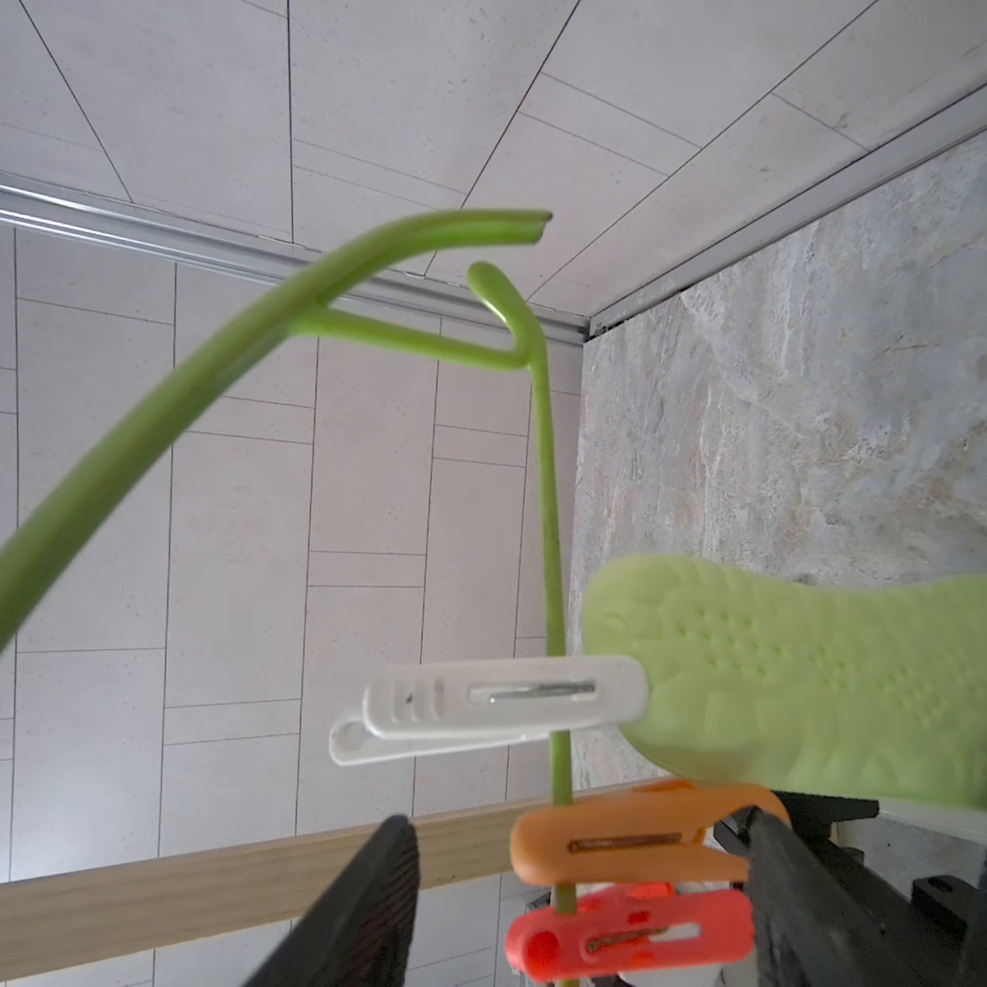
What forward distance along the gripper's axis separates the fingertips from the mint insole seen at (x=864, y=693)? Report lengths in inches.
1.8
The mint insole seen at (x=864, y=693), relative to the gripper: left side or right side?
right
